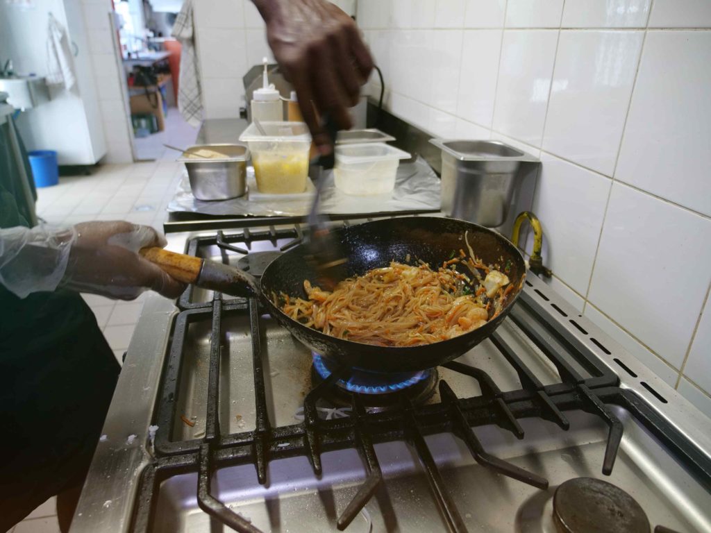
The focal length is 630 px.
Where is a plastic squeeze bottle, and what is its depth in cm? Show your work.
Pixel: (266, 100)
Edge pixels: (264, 58), (268, 120)
Size in the image = sqrt((268 - 264)^2 + (120 - 58)^2) = 62 px
True size ≈ 15.3 cm
Depth = focal length * true size / size in the image = 630 * 15.3 / 62 = 155.5 cm
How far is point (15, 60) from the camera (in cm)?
299.2
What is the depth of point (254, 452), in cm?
67.6
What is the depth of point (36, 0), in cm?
291.2
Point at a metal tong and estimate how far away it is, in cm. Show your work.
Pixel: (320, 227)
Edge pixels: (324, 117), (325, 289)
Size in the image = sqrt((325 - 324)^2 + (289 - 117)^2) = 172 px
True size ≈ 24.8 cm
Depth = focal length * true size / size in the image = 630 * 24.8 / 172 = 90.8 cm
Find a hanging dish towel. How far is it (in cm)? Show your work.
Pixel: (59, 56)
Edge pixels: (51, 12), (67, 90)
Size in the image = sqrt((67 - 51)^2 + (90 - 12)^2) = 80 px
True size ≈ 37.0 cm
Depth = focal length * true size / size in the image = 630 * 37.0 / 80 = 291.4 cm
